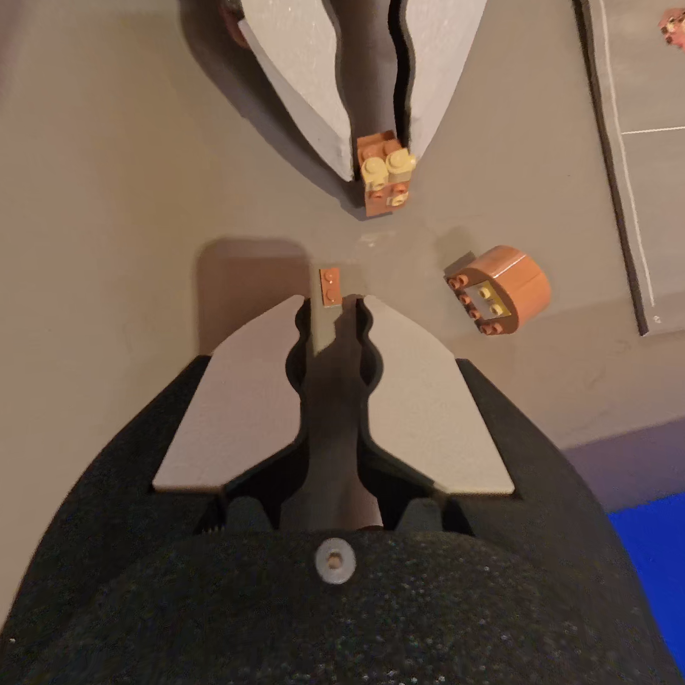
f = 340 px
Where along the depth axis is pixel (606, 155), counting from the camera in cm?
It's roughly 16.2 cm from the lens.
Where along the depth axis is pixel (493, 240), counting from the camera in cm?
It's roughly 15.7 cm from the lens.
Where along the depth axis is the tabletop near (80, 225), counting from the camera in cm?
It's roughly 13.8 cm from the lens.
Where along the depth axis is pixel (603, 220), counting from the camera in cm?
It's roughly 16.2 cm from the lens.
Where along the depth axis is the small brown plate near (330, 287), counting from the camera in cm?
It's roughly 14.6 cm from the lens.
